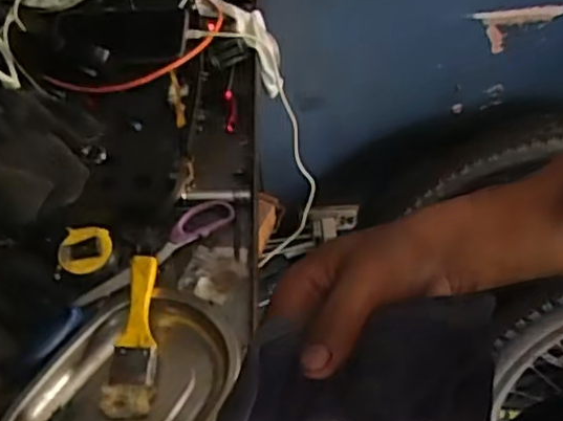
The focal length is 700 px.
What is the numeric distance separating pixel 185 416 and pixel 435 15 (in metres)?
0.757

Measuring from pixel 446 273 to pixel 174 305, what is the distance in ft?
1.024

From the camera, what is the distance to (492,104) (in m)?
1.146

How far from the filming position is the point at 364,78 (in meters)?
1.127

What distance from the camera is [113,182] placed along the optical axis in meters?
0.707

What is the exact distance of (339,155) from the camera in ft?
4.104

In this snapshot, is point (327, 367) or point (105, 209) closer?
point (327, 367)

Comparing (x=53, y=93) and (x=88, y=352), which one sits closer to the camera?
(x=88, y=352)

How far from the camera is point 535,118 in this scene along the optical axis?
46.16 inches

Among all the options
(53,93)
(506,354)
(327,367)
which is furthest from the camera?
(506,354)

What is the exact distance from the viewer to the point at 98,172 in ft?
2.352

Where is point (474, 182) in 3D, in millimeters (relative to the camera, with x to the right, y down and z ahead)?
(308, -44, 1107)

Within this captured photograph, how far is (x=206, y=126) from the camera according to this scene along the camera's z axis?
0.816 meters

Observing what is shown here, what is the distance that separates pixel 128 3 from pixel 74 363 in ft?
1.416

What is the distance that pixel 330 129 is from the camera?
3.871ft

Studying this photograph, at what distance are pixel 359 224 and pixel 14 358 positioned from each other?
878 mm

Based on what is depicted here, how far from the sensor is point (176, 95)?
83.5cm

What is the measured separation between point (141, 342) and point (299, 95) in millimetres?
582

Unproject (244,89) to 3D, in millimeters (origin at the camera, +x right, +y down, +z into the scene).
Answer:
(-46, -152, 874)

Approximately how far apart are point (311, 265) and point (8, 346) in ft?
1.322

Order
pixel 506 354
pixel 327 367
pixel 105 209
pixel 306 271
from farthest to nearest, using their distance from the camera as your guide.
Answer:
1. pixel 506 354
2. pixel 105 209
3. pixel 306 271
4. pixel 327 367

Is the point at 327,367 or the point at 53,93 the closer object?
the point at 327,367

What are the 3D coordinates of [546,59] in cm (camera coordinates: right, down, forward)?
(41.0, -23.4, 106.2)
